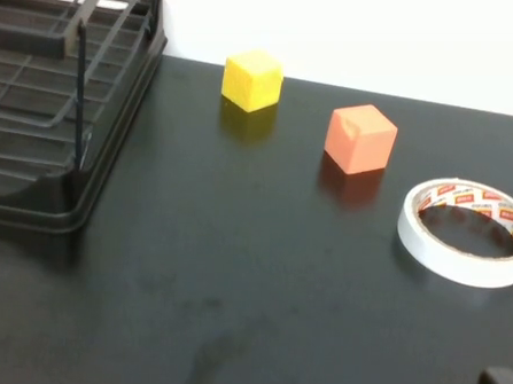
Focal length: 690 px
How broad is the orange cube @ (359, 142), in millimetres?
52 mm
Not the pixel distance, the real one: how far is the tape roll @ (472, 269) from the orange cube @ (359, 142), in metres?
0.132 m
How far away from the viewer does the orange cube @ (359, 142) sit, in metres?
0.537 m
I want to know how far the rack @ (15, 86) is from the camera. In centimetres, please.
55.1 cm
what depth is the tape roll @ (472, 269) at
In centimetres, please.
47.4 cm
